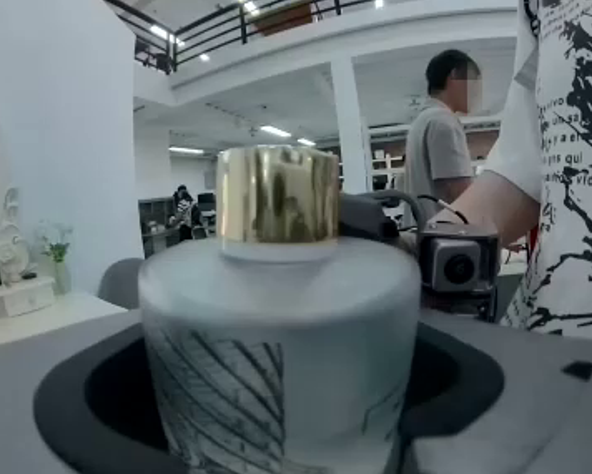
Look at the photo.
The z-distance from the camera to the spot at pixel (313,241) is 2.8 inches.
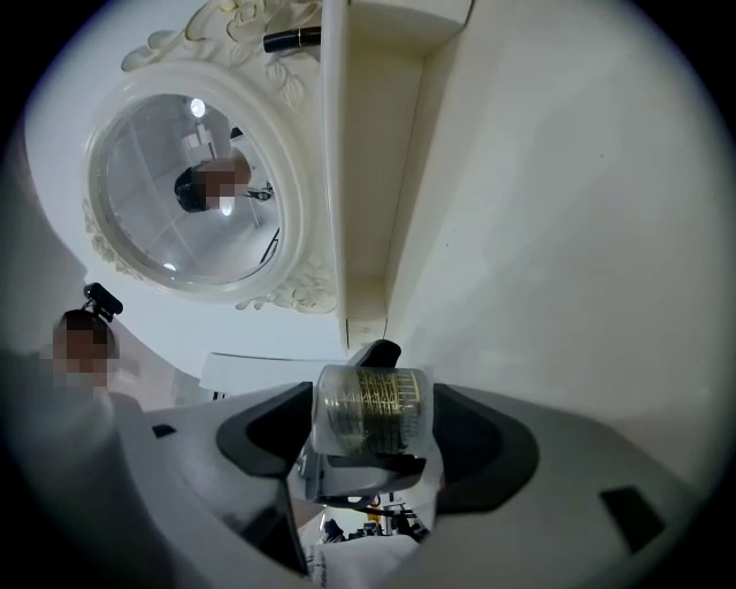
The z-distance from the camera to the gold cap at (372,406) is 3.7 inches.
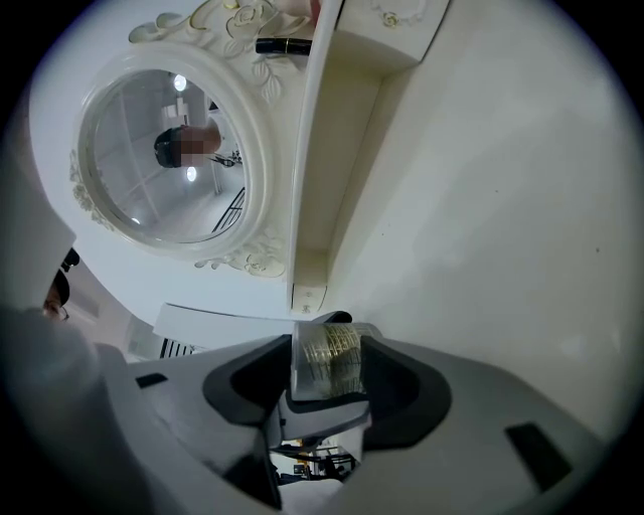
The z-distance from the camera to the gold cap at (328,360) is 3.7 inches.
